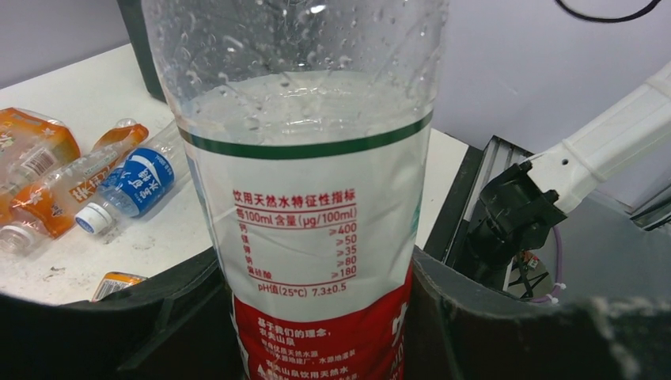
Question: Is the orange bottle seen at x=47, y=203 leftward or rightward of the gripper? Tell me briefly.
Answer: Left, that's it.

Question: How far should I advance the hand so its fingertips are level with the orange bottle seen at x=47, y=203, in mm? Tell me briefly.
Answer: Roughly 145 mm ahead of the tips.

